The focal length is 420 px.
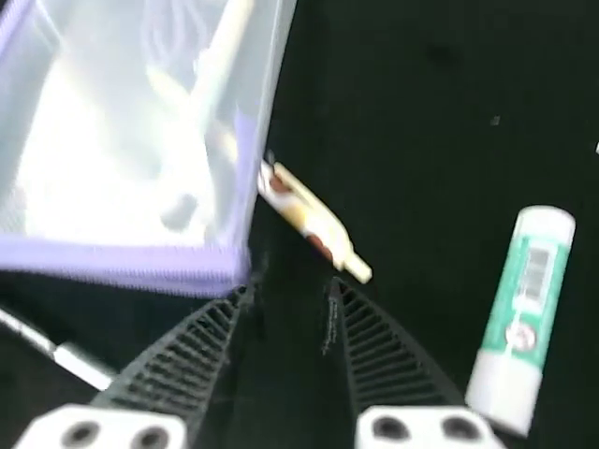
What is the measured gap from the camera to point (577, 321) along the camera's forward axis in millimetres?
167

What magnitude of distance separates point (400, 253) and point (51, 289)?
0.476 feet

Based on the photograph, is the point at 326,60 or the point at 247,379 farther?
the point at 326,60

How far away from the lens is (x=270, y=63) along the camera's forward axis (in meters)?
0.207

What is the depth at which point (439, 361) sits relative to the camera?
6.39 inches

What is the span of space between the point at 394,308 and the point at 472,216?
0.174ft

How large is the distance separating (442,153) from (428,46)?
6.1cm

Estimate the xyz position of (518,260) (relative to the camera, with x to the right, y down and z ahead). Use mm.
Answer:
(87, 16, 164)

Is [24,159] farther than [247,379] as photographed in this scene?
Yes

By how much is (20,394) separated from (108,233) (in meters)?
0.069

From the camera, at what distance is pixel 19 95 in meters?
0.207

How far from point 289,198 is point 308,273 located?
32 mm

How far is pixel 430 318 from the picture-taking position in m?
0.168

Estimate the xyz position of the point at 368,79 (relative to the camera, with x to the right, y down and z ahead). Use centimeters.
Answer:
(3.7, -6.9, 20.8)

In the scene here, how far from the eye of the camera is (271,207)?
7.26 inches

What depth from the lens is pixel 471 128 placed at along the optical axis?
19.7cm

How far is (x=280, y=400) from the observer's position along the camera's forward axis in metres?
0.159

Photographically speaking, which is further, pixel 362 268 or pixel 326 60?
pixel 326 60

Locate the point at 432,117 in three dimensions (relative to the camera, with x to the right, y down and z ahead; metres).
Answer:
(0.066, -0.048, 0.200)

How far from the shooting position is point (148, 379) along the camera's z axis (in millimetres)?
90
